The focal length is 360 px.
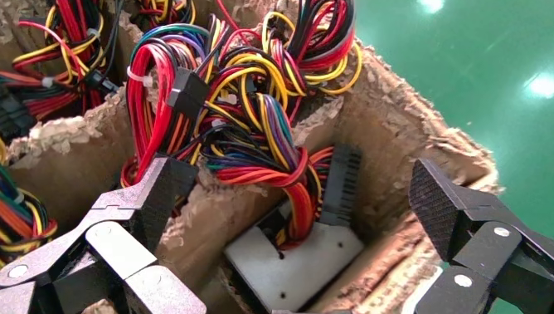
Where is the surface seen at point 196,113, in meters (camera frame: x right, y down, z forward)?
(-0.040, -0.022, 0.179)

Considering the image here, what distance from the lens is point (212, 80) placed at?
184 mm

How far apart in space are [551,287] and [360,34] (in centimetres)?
164.1

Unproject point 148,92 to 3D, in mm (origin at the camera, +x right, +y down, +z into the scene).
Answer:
(-71, -36, 198)

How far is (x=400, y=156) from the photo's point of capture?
0.224m

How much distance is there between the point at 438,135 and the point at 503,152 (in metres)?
1.438

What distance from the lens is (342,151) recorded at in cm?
24.1

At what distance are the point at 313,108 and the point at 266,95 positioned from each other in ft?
0.152

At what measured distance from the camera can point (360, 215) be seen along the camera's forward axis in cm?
28.1

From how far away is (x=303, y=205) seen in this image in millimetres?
228

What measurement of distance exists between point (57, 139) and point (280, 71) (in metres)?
0.127

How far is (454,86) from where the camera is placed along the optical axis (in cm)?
152.3

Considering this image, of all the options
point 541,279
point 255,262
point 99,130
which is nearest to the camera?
point 541,279

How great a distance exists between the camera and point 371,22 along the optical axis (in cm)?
163.3

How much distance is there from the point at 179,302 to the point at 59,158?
16.5 cm

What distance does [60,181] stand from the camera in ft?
0.702

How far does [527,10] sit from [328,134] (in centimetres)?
206.5

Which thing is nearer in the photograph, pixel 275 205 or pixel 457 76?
pixel 275 205

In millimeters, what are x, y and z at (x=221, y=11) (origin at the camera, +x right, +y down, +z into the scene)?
(-42, -109, 266)

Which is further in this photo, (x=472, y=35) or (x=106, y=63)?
(x=472, y=35)

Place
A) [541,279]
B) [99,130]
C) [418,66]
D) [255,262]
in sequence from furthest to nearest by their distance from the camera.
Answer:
[418,66], [255,262], [99,130], [541,279]

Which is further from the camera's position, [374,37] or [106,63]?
[374,37]

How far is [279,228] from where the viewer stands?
27.4 centimetres
